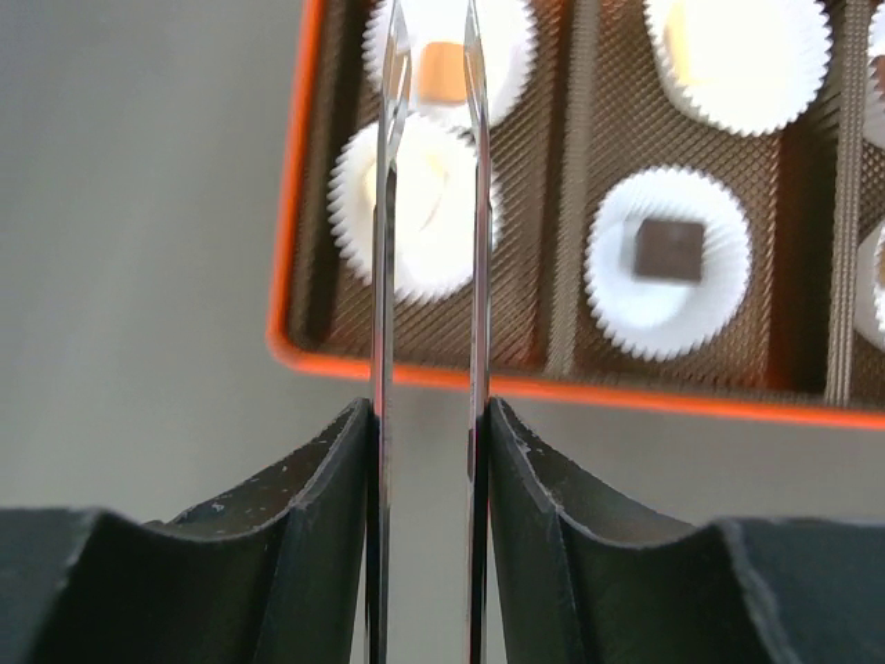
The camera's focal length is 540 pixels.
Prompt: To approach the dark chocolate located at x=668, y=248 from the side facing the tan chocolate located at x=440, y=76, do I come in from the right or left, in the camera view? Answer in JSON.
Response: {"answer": "left"}

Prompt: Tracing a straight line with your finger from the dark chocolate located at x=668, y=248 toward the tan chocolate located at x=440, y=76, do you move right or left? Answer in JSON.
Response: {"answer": "left"}

